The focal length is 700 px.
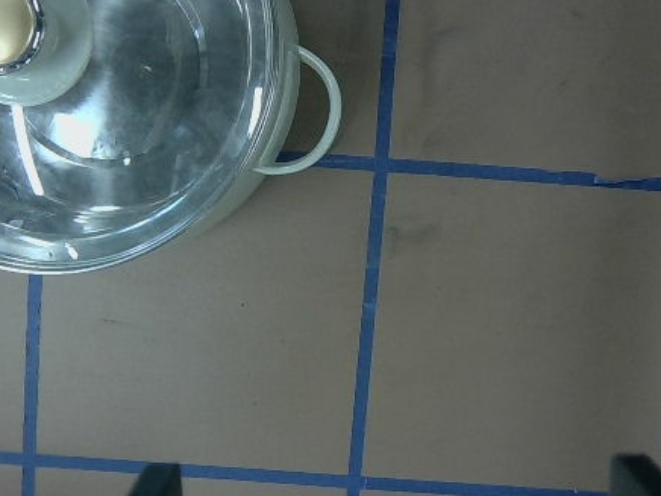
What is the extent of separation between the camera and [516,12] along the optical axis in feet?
1.582

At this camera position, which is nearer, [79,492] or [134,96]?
[134,96]

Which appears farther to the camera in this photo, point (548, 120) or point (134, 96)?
point (548, 120)

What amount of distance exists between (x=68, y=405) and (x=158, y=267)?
0.126 metres

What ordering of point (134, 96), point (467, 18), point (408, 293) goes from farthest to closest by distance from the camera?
point (408, 293) > point (467, 18) > point (134, 96)

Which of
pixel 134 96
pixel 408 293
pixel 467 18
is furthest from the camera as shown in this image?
pixel 408 293

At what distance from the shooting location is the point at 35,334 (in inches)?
20.70

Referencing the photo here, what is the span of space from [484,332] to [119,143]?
289mm

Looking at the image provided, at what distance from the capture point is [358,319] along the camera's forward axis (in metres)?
0.520

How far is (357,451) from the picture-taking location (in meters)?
0.537

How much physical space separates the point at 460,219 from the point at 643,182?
135mm

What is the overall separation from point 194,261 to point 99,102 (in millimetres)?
139

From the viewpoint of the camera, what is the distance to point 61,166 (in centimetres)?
43.7

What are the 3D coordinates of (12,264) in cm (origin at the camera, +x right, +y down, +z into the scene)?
(-16.8, 0.9, 37.4)

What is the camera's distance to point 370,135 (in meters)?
0.498

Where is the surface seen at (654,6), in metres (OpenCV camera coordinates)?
(0.228, -0.170, 0.480)

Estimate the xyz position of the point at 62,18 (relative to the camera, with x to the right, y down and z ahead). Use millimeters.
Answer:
(-122, -104, 316)

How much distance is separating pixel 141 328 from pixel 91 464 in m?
0.113

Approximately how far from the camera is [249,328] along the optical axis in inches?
20.57

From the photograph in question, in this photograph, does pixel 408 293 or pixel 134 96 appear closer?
pixel 134 96

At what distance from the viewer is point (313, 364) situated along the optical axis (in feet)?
1.726

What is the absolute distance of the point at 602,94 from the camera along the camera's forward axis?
0.490 meters

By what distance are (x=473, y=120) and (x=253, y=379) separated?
0.249 m
